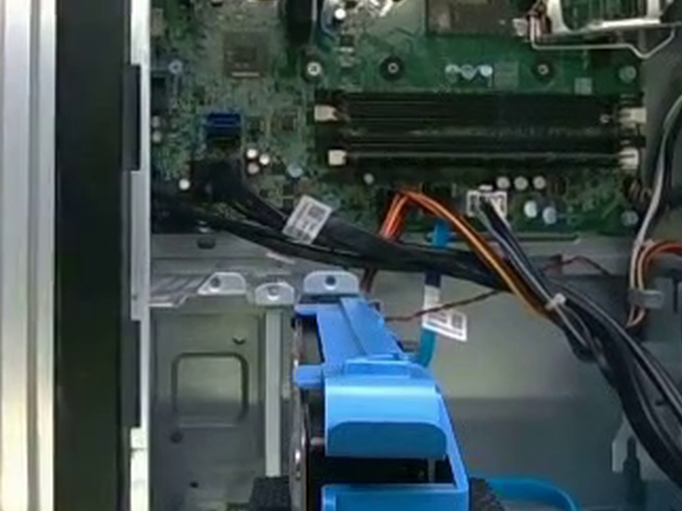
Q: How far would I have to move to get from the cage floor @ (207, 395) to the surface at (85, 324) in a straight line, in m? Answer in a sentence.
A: A string stretched from the cage floor @ (207, 395) to the surface at (85, 324) would measure 0.183 m.
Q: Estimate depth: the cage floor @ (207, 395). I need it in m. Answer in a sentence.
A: The cage floor @ (207, 395) is at a depth of 0.416 m.
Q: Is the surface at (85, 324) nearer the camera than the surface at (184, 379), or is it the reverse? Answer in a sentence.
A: Between the surface at (85, 324) and the surface at (184, 379), the one that comes first in depth is the surface at (85, 324).
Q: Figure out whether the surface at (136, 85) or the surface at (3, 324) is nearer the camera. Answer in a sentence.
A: Looking at the surface at (3, 324) and the surface at (136, 85), the camera sits closer to the surface at (136, 85).
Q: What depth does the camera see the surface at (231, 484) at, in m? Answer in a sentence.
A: Along the camera's viewing axis, the surface at (231, 484) is 0.418 m out.
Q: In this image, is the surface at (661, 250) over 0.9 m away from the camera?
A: No
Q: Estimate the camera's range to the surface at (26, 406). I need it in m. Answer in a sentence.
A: From the lens, the surface at (26, 406) is about 0.410 m away.
